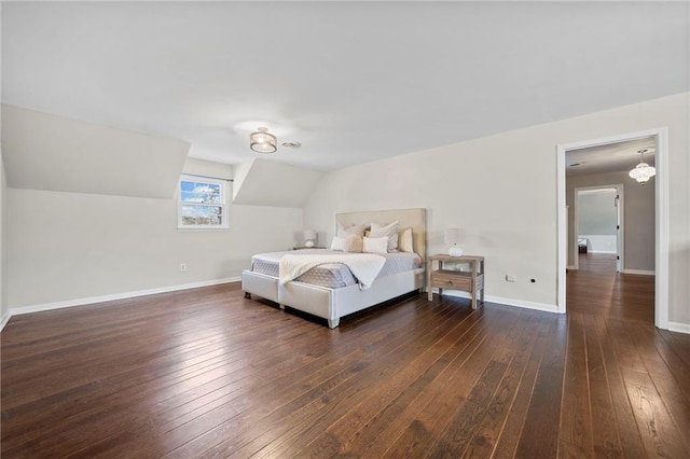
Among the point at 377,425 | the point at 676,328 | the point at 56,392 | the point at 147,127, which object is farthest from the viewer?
the point at 147,127

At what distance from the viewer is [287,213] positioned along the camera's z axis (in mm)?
6316

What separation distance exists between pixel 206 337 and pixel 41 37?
2.55m

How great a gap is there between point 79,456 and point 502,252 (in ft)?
13.7

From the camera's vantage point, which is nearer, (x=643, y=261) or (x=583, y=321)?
(x=583, y=321)

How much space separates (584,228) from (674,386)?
1163cm

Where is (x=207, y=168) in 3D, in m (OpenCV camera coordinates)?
(-2.61, -1.16, 4.97)

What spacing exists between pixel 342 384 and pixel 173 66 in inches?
106

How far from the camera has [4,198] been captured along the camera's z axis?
313 cm

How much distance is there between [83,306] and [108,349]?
6.41 ft

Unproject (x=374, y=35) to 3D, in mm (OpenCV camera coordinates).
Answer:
(195, -1281, 1726)

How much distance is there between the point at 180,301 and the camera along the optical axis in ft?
12.6

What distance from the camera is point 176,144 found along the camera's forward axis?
385 cm

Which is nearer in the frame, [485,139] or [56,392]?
[56,392]

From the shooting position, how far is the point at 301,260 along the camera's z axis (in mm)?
3203

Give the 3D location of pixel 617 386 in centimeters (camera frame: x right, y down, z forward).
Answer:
(177, 102, 171)

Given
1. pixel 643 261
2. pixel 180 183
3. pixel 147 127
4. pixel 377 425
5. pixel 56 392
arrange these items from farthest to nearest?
pixel 643 261, pixel 180 183, pixel 147 127, pixel 56 392, pixel 377 425

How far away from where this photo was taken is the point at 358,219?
5191mm

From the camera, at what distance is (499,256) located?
11.7 ft

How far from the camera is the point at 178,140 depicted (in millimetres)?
3787

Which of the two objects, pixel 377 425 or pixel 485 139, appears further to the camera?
pixel 485 139

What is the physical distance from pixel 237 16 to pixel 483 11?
146 centimetres

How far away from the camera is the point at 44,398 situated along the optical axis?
1.64m
